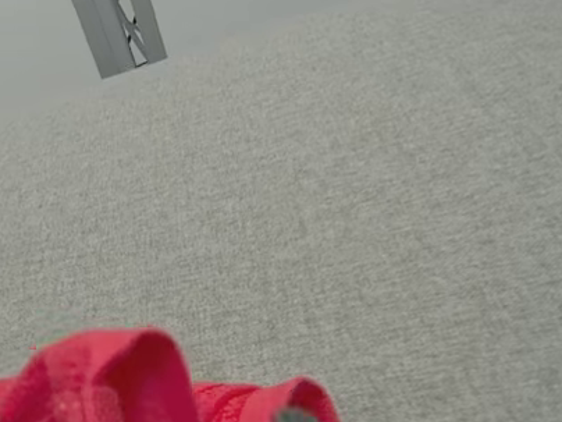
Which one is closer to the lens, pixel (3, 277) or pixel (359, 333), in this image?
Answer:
pixel (359, 333)
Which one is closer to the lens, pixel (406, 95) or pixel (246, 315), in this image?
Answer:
pixel (246, 315)
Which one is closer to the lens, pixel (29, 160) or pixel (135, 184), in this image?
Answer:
pixel (135, 184)
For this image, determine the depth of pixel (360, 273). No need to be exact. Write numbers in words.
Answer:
nineteen centimetres
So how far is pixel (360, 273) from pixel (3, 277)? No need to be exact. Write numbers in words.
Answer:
twelve centimetres
